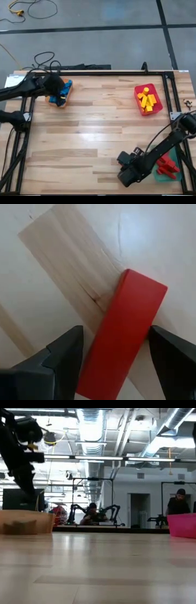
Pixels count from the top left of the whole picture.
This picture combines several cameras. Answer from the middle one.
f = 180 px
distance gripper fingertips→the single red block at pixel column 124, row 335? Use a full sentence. From the fingertips, the distance to the single red block at pixel column 124, row 335 comes to 0.5 inches.
